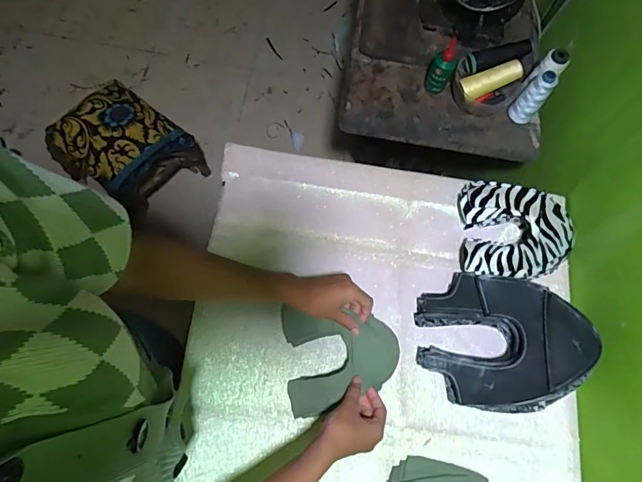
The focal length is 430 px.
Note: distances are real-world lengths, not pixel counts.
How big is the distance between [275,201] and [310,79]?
122.2 cm

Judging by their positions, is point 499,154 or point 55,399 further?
point 499,154

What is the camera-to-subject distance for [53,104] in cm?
172.2

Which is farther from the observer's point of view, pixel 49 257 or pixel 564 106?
pixel 564 106

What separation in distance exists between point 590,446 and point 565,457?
1.51 inches

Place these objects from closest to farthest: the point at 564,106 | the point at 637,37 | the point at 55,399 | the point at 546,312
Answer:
the point at 55,399, the point at 546,312, the point at 637,37, the point at 564,106

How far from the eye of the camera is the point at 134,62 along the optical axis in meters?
1.777

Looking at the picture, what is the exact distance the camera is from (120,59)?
177.7 cm

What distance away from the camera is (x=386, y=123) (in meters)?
0.818

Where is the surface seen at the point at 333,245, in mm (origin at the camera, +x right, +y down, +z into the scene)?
(22, 8, 728)

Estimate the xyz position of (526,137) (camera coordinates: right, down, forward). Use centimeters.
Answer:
(40.1, -20.2, 82.4)

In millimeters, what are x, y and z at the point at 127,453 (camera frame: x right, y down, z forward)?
(-133, 147, 301)

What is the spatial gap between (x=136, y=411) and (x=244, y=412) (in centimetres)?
34.4

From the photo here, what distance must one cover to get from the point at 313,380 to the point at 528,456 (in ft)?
1.113

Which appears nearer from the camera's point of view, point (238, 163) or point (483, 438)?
point (483, 438)

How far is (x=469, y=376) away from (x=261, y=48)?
66.73 inches

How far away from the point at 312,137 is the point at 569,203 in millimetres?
1107

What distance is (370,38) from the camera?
855mm

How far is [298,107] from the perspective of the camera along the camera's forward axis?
5.676 ft

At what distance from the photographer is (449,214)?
0.751m

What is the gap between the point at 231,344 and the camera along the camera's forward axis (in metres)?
0.665

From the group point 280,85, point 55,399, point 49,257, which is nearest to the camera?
point 55,399

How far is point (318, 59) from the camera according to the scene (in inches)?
73.08
